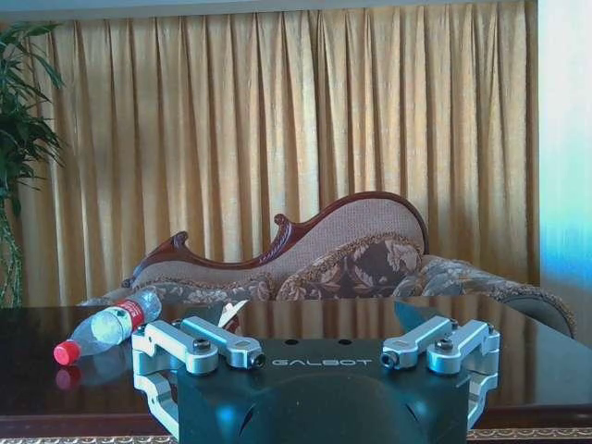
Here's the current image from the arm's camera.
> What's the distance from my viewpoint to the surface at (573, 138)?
1.84 m
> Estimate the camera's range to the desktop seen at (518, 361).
0.50 m
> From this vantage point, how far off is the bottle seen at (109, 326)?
0.59 m
